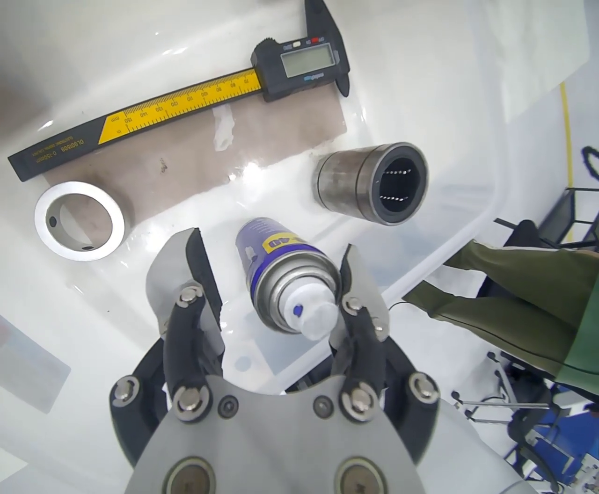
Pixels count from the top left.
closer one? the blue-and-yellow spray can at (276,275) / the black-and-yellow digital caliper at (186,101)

The blue-and-yellow spray can is in front.

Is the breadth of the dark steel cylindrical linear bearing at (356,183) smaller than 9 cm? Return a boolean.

true

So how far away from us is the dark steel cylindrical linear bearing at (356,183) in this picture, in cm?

14.0 cm from the camera.

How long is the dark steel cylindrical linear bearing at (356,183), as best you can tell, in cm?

close to 8.4 cm

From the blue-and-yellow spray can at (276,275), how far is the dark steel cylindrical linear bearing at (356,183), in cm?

8.2 cm or so.

